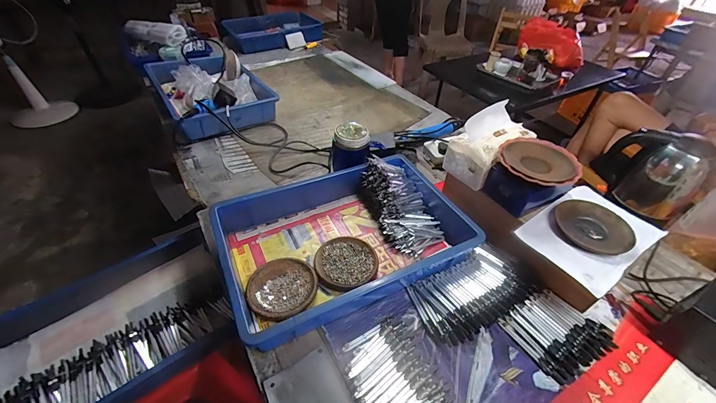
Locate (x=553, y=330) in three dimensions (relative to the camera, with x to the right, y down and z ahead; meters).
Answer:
(0.312, 0.207, 0.494)

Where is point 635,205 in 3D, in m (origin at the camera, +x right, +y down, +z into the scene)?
(0.706, 0.009, 0.784)

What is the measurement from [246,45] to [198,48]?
7.94 inches

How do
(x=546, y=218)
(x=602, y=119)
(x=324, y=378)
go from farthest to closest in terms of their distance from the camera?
1. (x=602, y=119)
2. (x=546, y=218)
3. (x=324, y=378)

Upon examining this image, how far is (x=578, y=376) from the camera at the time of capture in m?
0.458

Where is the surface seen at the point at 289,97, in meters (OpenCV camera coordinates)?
(-0.232, -0.353, 1.046)

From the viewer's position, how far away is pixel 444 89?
1.828 metres

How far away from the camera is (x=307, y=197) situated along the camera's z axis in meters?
0.654

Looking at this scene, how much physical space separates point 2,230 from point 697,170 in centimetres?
232.5

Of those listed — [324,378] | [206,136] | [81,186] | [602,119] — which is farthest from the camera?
[81,186]

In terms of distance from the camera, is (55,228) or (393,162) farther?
(55,228)

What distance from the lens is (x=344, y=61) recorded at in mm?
1280

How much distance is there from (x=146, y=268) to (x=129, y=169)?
1116 mm

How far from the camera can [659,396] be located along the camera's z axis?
0.443 m

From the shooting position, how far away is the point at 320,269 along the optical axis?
552mm

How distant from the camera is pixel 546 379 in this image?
454 millimetres

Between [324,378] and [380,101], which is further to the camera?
[380,101]

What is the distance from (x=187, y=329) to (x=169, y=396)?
11.3 cm

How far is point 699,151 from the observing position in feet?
2.236

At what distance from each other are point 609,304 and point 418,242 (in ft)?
1.129

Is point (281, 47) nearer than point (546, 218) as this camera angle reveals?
No

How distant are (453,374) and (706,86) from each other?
225.2cm

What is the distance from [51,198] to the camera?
4.491ft
